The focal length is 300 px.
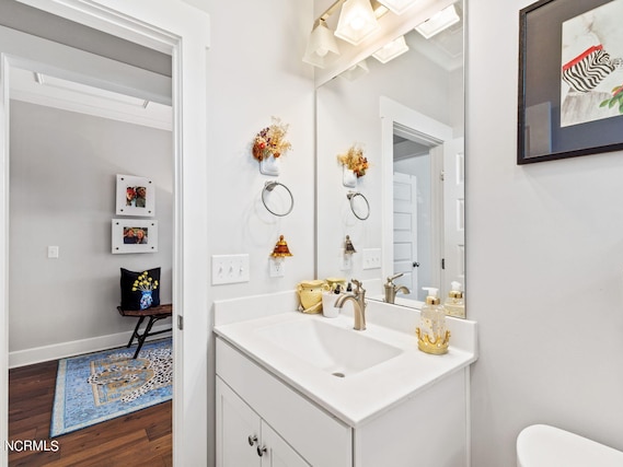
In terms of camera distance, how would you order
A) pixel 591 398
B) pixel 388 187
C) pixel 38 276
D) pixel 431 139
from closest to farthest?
pixel 591 398, pixel 431 139, pixel 388 187, pixel 38 276

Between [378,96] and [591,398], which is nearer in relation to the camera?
[591,398]

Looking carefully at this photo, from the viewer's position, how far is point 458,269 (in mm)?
1073

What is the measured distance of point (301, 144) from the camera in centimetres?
157

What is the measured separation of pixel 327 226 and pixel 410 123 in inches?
25.0

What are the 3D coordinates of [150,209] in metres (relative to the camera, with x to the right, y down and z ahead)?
(-1.86, -0.28, 3.47)

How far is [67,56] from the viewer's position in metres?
1.41

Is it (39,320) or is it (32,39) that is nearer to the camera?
(32,39)

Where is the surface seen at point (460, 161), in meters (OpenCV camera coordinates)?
(0.52, -0.25, 1.06)

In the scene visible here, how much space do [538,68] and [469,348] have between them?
876 mm

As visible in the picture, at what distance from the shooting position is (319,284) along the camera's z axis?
4.96 ft

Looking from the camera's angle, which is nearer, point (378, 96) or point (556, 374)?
point (556, 374)

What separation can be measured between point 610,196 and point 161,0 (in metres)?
1.59

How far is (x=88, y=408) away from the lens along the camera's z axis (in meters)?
2.11

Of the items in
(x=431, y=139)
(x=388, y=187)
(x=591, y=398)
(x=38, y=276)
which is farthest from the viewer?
(x=38, y=276)

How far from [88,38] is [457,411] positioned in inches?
87.0

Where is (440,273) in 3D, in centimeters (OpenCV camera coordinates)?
(49, 15, 114)

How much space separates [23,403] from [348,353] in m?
2.58

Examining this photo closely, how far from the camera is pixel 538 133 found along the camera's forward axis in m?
0.86

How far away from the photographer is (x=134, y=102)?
124 inches

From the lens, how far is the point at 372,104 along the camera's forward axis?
1439 mm

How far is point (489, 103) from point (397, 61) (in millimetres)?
495

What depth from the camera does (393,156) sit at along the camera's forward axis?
4.45 feet
